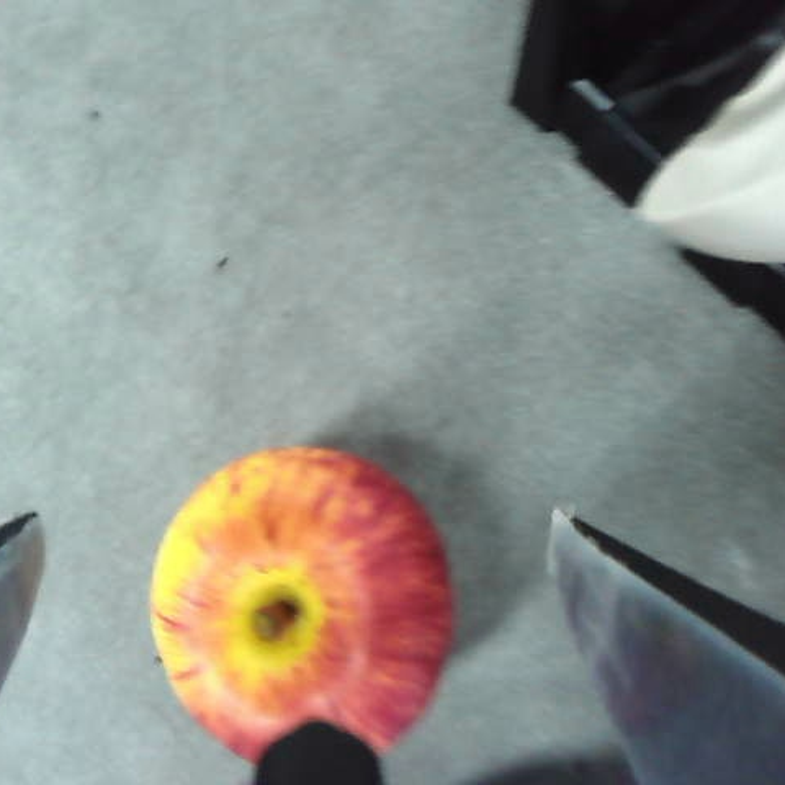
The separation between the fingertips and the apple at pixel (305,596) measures 3 cm.
